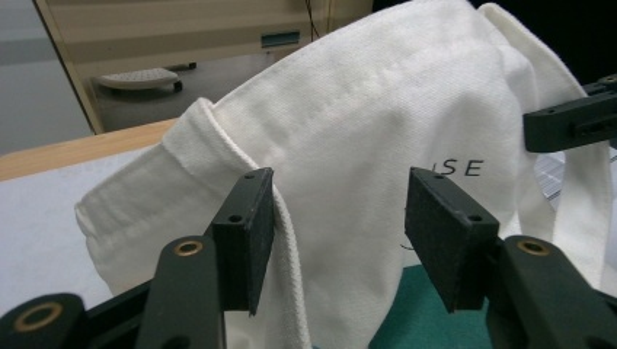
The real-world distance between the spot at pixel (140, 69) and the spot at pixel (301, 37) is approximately 78 centimeters.
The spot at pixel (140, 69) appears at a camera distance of 131 centimeters.
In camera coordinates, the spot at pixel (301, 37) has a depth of 162 centimeters.
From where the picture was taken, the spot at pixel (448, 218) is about 8 centimeters away.
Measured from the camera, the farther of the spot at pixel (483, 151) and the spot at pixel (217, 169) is the spot at pixel (483, 151).
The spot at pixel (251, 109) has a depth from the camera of 13 centimeters.
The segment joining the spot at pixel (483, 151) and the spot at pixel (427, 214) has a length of 10 centimeters.
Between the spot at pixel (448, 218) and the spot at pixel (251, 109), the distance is 8 centimeters.
